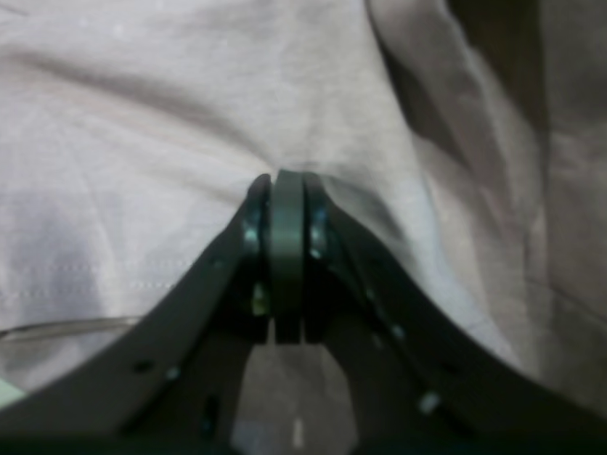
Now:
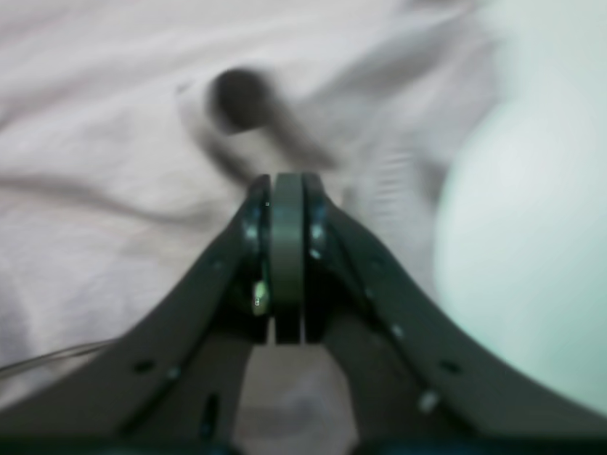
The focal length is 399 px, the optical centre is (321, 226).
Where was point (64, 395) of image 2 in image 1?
on the gripper
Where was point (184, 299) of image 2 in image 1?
on the gripper
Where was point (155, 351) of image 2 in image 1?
on the gripper
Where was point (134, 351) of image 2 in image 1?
on the gripper
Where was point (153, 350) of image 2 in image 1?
on the gripper
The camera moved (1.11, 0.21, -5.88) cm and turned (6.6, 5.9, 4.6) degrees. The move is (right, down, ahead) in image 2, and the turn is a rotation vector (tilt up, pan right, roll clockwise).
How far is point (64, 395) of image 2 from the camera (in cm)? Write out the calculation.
In image 1: it moves with the camera, so can't triangulate
Depth ≈ 5.2 cm
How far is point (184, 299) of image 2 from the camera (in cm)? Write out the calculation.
In image 1: it moves with the camera, so can't triangulate
Depth ≈ 7.3 cm
